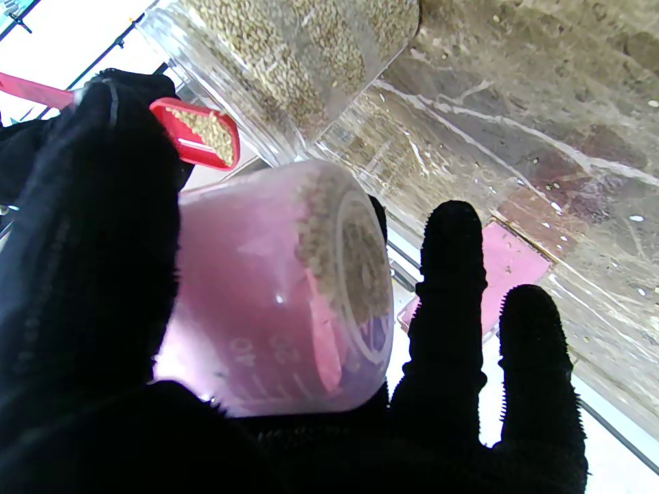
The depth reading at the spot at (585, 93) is 134 mm.
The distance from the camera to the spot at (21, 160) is 171 mm.
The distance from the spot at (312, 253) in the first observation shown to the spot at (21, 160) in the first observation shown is 173 mm.
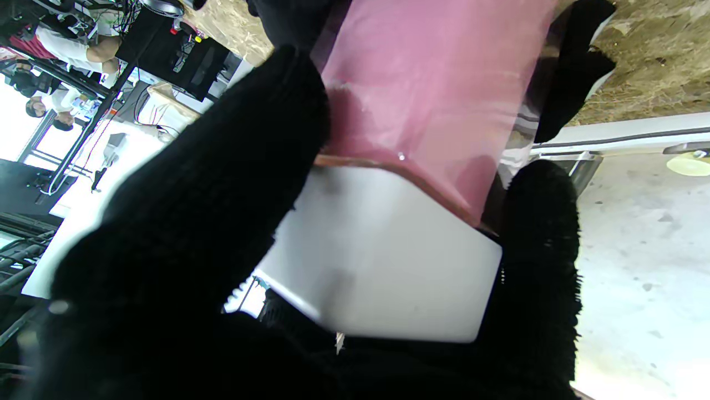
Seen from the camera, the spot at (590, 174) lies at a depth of 430 mm.
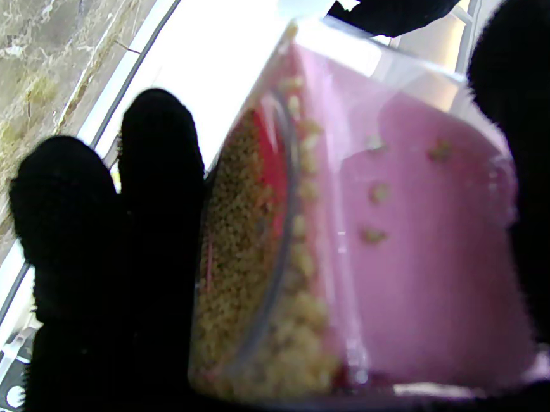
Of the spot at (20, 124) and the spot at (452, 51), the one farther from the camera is the spot at (452, 51).
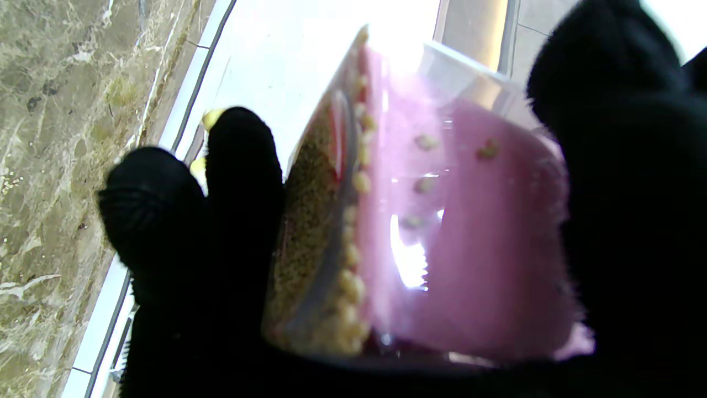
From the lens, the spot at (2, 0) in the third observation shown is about 223 mm away.
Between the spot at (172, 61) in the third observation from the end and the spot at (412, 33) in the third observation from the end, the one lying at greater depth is the spot at (172, 61) in the third observation from the end.
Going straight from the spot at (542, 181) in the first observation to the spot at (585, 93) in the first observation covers 68 mm.
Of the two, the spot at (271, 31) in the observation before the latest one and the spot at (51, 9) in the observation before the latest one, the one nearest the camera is the spot at (51, 9) in the observation before the latest one.
